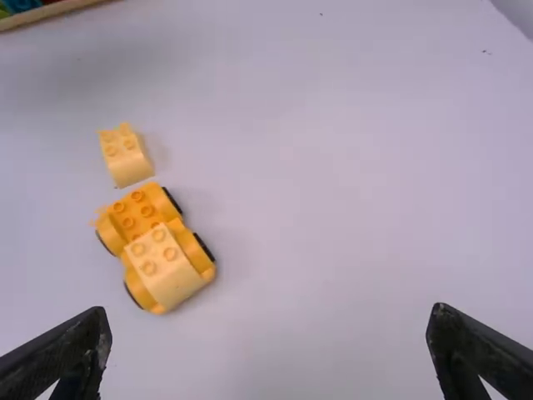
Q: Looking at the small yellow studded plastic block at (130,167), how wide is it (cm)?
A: Looks like 3.3 centimeters.
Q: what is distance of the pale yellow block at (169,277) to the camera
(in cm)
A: Roughly 21.3 centimeters from the viewpoint.
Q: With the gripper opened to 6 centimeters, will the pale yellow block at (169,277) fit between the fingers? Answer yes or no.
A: Yes
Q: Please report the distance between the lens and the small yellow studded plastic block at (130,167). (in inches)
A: Around 10.7 inches.
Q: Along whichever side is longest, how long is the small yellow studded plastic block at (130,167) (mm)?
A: Approximately 50 millimeters.
